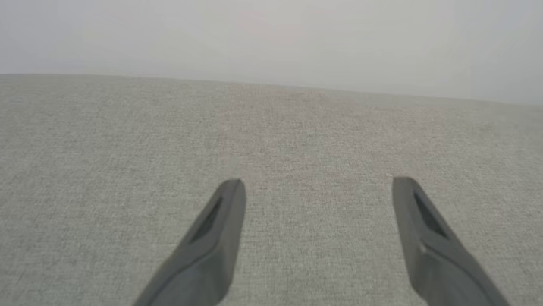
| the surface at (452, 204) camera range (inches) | 10 |
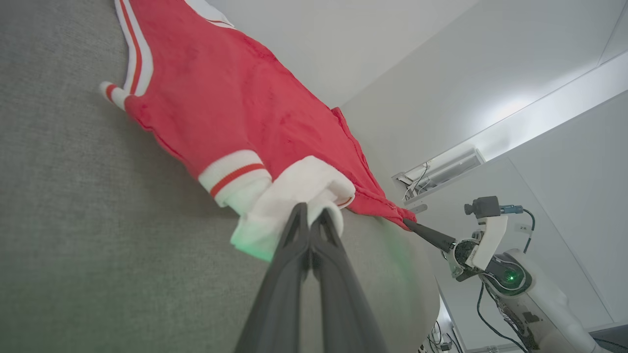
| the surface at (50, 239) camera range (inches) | 4 |
